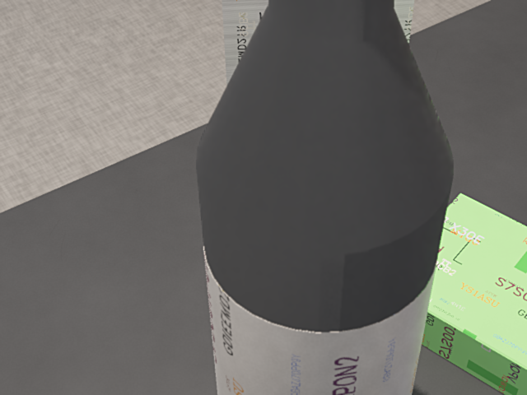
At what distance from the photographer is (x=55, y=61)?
6.808 ft

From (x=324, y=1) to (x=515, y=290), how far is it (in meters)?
0.26

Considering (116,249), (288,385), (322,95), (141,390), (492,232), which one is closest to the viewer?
(322,95)

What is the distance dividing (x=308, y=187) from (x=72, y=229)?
0.29 metres

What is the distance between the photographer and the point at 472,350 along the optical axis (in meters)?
0.41

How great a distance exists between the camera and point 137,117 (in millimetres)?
1929

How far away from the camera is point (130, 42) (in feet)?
6.97

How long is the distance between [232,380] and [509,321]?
0.541 feet

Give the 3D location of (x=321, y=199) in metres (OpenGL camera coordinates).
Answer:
(0.015, -0.001, -0.229)

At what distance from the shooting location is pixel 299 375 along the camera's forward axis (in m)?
0.28

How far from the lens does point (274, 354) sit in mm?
274

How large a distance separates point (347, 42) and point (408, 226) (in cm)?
5.5

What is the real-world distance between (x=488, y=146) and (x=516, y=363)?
178 millimetres

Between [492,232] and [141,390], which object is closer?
[141,390]

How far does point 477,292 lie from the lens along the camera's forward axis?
42.4cm

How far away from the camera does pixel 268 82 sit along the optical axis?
0.22 metres

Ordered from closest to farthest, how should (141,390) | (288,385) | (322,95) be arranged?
1. (322,95)
2. (288,385)
3. (141,390)

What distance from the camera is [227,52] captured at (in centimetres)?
43.8

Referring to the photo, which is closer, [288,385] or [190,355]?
[288,385]

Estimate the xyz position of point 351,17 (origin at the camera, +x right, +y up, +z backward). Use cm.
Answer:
(2.1, 4.3, -20.9)

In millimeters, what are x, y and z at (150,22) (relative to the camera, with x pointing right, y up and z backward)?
(-279, 432, -2180)
